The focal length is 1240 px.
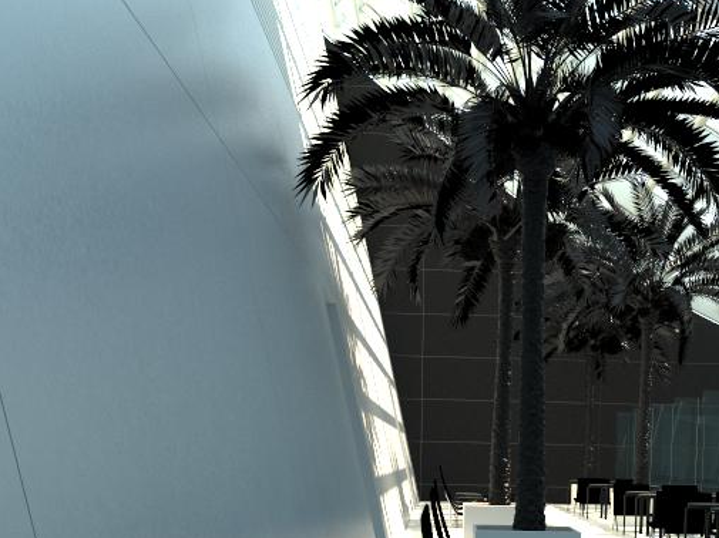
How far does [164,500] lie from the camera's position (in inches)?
164

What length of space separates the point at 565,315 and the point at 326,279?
19.4 metres

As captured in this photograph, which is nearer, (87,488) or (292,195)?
(87,488)

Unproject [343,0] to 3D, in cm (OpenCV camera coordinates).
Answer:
(-29, -659, 3485)

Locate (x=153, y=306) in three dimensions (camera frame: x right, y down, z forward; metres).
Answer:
(-0.76, 0.15, 4.82)

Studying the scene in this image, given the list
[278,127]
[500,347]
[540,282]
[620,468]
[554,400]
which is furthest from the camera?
[554,400]

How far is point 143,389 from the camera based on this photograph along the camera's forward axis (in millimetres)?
4300

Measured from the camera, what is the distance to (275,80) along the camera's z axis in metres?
14.3

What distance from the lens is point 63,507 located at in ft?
10.2

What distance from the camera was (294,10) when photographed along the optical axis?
22564mm

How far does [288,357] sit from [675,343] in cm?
2908

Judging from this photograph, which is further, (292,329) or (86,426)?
(292,329)

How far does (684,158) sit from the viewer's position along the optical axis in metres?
13.4

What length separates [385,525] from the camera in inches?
639

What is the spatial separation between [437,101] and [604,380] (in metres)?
25.4

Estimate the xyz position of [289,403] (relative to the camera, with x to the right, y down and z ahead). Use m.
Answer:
(-0.48, 0.88, 8.50)

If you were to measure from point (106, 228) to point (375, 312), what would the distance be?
90.2ft

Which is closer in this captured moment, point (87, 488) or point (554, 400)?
point (87, 488)

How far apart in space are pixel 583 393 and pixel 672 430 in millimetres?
8403

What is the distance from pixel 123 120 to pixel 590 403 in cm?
2919

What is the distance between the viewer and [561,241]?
17837 millimetres

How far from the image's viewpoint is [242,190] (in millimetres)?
8704

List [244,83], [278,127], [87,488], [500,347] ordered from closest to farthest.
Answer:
1. [87,488]
2. [244,83]
3. [278,127]
4. [500,347]
